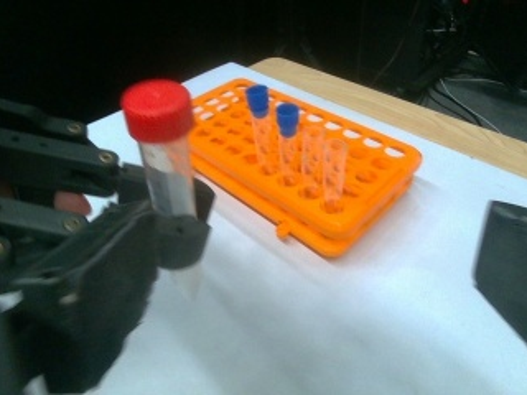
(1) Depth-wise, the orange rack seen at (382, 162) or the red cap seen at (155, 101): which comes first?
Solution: red cap
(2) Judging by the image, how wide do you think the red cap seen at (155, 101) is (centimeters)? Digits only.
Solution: 1.9
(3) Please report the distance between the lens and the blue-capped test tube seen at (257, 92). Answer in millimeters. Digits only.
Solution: 248
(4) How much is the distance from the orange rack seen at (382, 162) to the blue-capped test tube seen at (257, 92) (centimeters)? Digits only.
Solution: 12.6
